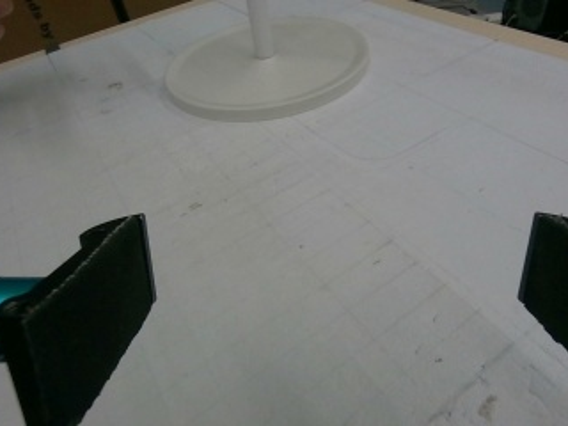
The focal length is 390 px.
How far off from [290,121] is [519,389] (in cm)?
23.9

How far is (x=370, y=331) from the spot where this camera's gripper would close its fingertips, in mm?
91

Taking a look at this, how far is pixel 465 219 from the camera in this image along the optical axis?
22.4 centimetres

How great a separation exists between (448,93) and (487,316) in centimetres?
20.8

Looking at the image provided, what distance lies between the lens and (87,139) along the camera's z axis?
34.8 centimetres

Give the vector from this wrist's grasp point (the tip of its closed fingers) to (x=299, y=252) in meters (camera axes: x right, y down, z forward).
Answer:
(-0.003, 0.014, 0.108)

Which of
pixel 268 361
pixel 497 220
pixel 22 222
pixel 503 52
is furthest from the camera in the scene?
pixel 503 52

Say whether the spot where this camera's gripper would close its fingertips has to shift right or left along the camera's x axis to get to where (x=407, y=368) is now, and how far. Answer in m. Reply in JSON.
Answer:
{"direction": "right", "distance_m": 0.042}

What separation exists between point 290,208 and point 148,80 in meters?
0.268

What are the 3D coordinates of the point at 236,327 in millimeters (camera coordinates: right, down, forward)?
(-23, 56, 190)

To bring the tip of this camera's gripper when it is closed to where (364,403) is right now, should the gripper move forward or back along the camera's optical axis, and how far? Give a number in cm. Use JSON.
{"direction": "forward", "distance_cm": 4.7}

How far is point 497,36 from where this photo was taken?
0.380 meters

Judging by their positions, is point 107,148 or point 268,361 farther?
point 107,148

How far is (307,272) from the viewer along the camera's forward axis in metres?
0.210

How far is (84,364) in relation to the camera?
0.215 feet

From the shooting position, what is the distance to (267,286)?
20.5cm

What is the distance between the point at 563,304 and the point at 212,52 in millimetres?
415

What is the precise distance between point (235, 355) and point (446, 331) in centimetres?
10.0

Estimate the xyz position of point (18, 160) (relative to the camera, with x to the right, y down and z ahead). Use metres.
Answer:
(-0.231, -0.046, 0.339)

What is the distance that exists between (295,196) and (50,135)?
0.259 m

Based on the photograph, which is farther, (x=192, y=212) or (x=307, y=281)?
(x=192, y=212)

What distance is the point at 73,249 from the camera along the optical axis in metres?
0.245

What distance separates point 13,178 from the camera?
0.320 meters

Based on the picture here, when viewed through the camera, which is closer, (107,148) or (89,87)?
(107,148)

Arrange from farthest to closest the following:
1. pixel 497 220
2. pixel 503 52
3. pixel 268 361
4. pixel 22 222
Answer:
pixel 503 52, pixel 22 222, pixel 497 220, pixel 268 361

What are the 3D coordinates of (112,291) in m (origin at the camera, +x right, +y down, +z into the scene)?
(-0.033, 0.015, 0.074)

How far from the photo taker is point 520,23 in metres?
1.384
